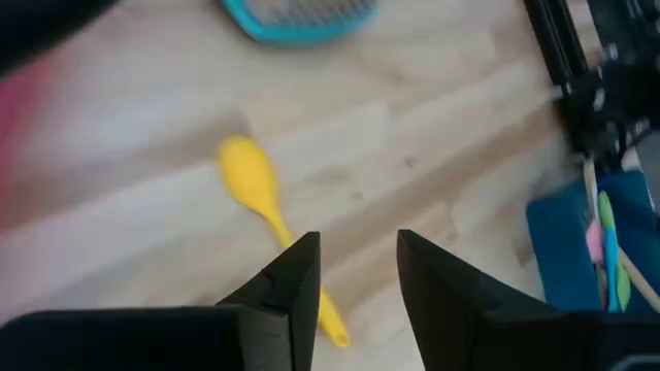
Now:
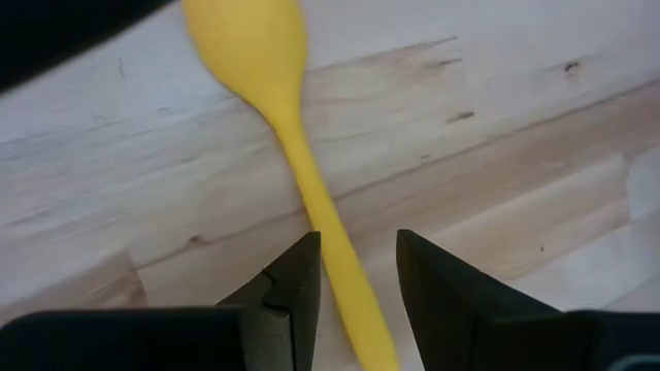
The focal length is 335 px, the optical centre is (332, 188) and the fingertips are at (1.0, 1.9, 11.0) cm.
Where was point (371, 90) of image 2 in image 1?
[310, 191]
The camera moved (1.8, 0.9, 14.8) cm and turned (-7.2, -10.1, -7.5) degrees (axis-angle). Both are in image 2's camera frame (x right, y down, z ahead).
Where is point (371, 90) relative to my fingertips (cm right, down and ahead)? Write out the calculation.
Same point in image 1: (310, 191)
Lens distortion: small
Without the rotation = (310, 191) rotated by (7.2, 10.1, 7.5) degrees = (372, 150)
Shift in y = 150 − 90 = 60 px
Pixels from centre = 150 − 188 = -38 px
Depth = (focal length × move down − pixels from centre × move ahead) ÷ shift = (335 × 0.9 − (-38) × 14.8) ÷ 60 = (301.5 − (-562.4)) ÷ 60 = 863.9 ÷ 60 = 14.4 cm
Right of the camera = (x − centre x) × depth ÷ focal length = (371 − 332) × 14.4 ÷ 335 = 1.7 cm
Down from the camera = (y − centre y) × depth ÷ focal length = (90 − 188) × 14.4 ÷ 335 = -4.2 cm
From the fingertips = (right, down, depth) − fingertips = (1.7, -4.2, 14.4) − (1.0, 1.9, 11.0) = (0.7, -6.1, 3.4) cm
Between the fingers? no
